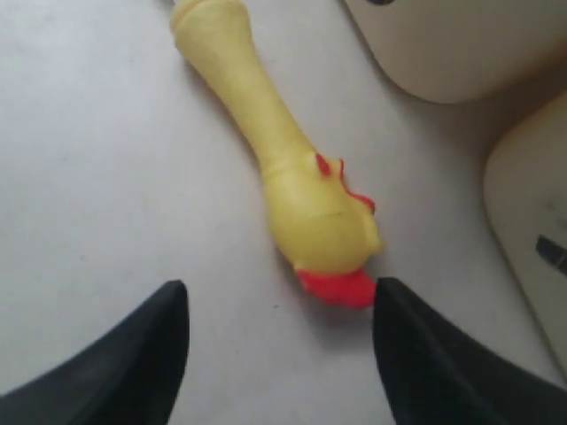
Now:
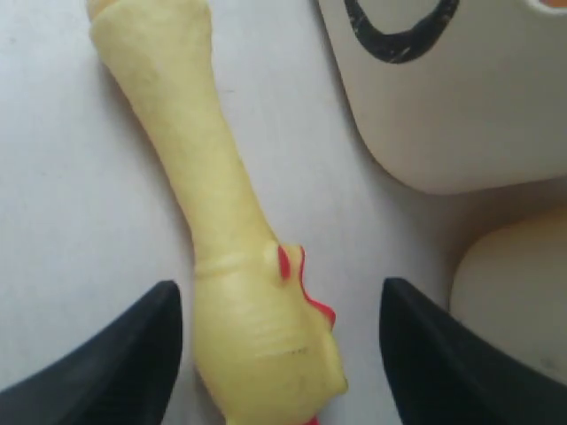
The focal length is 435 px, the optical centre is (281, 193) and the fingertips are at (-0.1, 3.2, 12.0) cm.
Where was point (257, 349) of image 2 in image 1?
[305, 213]
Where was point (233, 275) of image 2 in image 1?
[285, 174]
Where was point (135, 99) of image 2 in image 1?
[207, 76]
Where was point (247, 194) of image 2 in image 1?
[288, 122]
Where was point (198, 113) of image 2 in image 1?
[246, 75]
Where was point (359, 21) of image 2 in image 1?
out of view
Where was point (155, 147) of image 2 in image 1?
[224, 104]
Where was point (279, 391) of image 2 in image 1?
[325, 242]
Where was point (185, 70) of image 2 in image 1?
[233, 48]
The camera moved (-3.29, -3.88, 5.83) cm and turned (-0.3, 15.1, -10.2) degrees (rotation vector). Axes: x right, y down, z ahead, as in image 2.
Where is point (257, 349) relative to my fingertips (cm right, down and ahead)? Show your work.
Same point in image 1: (305, 213)
Lens distortion: small
Corrected for the turn = (305, 213) rotated by (0.3, -15.1, 10.2) degrees = (186, 205)
Parallax in y = 205 − 349 = -144 px
Pixels from centre = 205 − 193 = 12 px
Depth = (focal length × move down − pixels from centre × move ahead) ÷ parallax = (435 × (-3.88) − 12 × 5.83) ÷ (-144) = (-1687.8 − 69.96) ÷ (-144) = -1757.76 ÷ (-144) = 12.2 cm
Right of the camera = (x − centre x) × depth ÷ focal length = (257 − 281) × 12.2 ÷ 435 = -0.7 cm
Down from the camera = (y − centre y) × depth ÷ focal length = (349 − 193) × 12.2 ÷ 435 = 4.4 cm
Offset = (right, down, depth) − fingertips = (-0.7, 4.4, 12.2) − (-0.1, 3.2, 12.0) = (-0.6, 1.2, 0.2) cm
Between the fingers? maybe
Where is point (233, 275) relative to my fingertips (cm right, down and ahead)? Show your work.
Same point in image 1: (285, 174)
Lens distortion: small
Corrected for the turn = (285, 174) rotated by (0.3, -15.1, 10.2) degrees = (172, 162)
Parallax in y = 162 − 275 = -113 px
Pixels from centre = 162 − 193 = -31 px
Depth = (focal length × move down − pixels from centre × move ahead) ÷ parallax = (435 × (-3.88) − (-31) × 5.83) ÷ (-113) = (-1687.8 − (-180.73)) ÷ (-113) = -1507.07 ÷ (-113) = 13.3 cm
Right of the camera = (x − centre x) × depth ÷ focal length = (233 − 281) × 13.3 ÷ 435 = -1.5 cm
Down from the camera = (y − centre y) × depth ÷ focal length = (275 − 193) × 13.3 ÷ 435 = 2.5 cm
Offset = (right, down, depth) − fingertips = (-1.5, 2.5, 13.3) − (-0.1, 3.2, 12.0) = (-1.4, -0.7, 1.3) cm
Between the fingers? no
